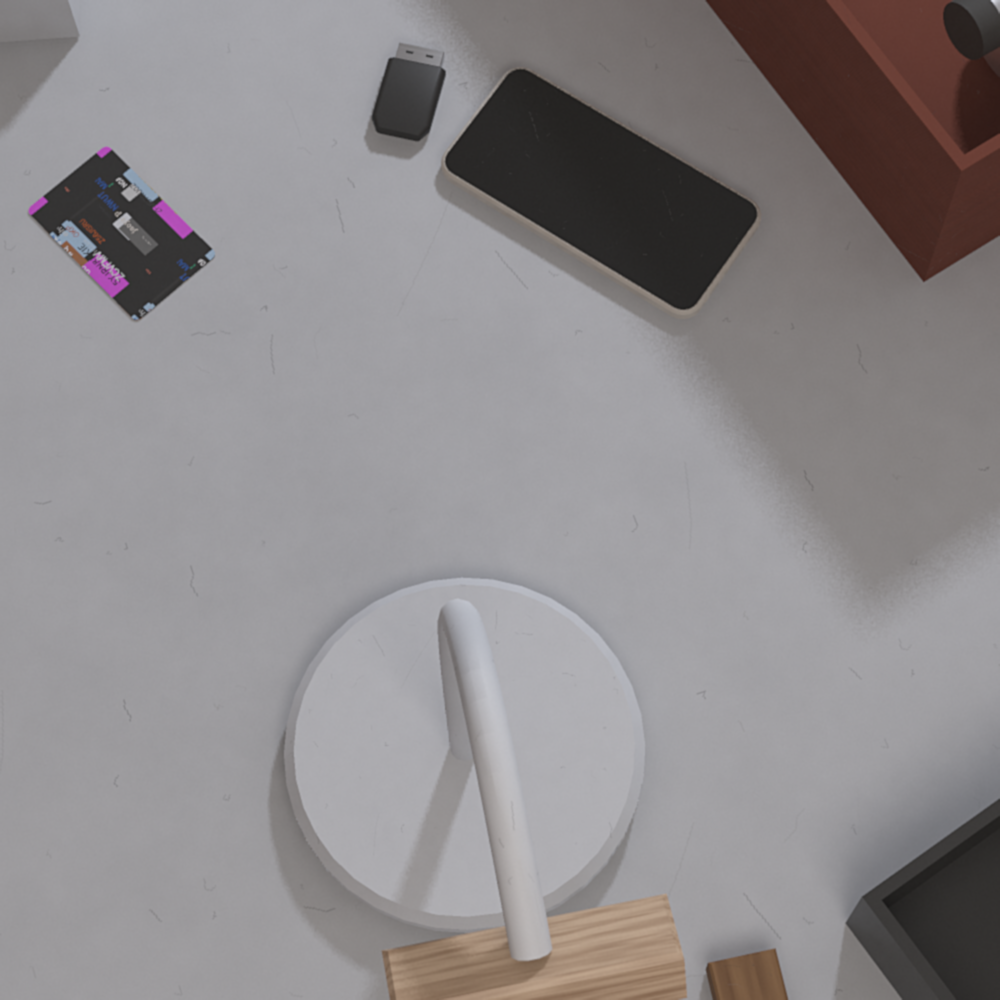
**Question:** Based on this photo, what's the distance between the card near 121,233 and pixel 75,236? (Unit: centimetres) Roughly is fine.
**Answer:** 2

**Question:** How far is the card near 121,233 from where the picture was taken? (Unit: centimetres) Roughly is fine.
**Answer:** 127

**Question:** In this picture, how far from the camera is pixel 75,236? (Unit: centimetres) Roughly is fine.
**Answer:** 127

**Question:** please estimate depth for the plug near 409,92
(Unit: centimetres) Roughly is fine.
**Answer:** 129

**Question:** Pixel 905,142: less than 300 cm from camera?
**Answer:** Yep

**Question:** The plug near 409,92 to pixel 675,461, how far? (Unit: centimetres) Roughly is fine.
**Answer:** 24

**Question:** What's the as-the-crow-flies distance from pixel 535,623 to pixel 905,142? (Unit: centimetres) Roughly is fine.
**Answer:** 28

